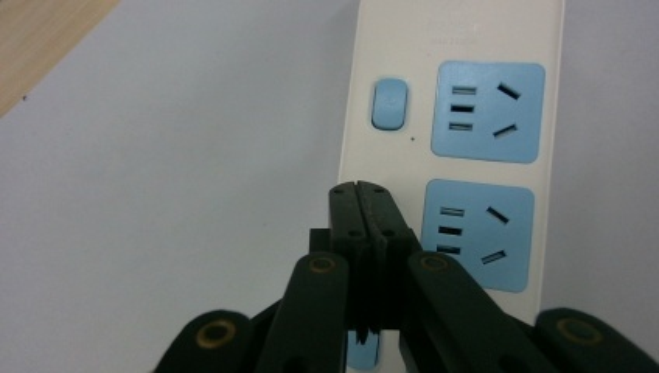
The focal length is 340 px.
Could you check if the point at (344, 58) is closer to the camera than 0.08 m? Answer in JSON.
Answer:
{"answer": false}
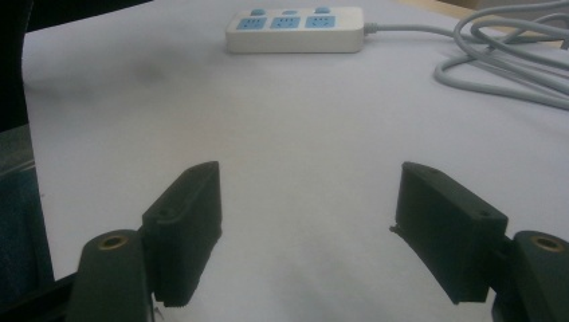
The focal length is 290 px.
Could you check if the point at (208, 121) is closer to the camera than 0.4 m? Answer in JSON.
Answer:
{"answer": true}
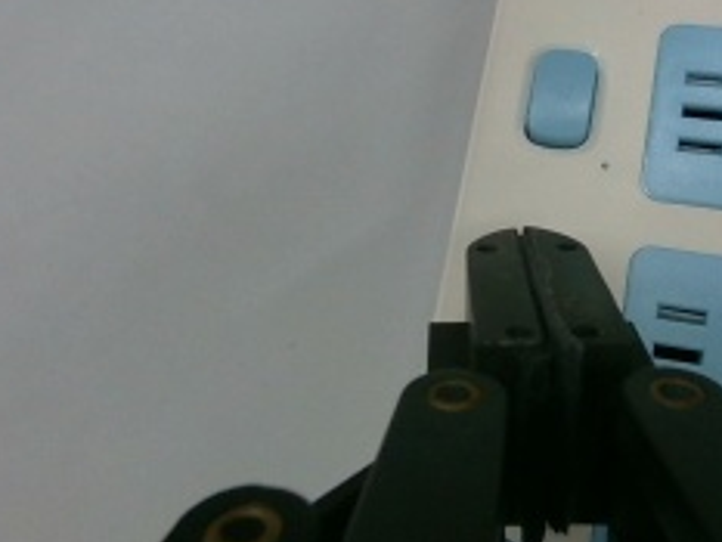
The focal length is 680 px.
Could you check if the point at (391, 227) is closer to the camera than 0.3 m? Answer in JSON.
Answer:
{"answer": true}
